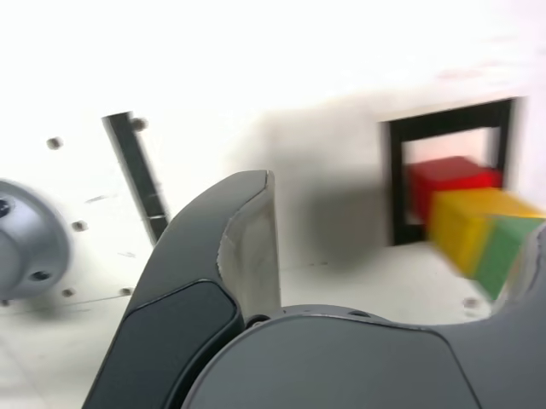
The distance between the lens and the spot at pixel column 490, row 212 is 0.186m.
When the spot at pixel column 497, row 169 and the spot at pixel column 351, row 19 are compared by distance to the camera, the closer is the spot at pixel column 351, row 19.
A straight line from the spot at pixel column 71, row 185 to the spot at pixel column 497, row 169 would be 0.326m long.
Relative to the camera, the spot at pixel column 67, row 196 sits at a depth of 0.252m.
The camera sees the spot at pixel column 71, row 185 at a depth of 0.249m.
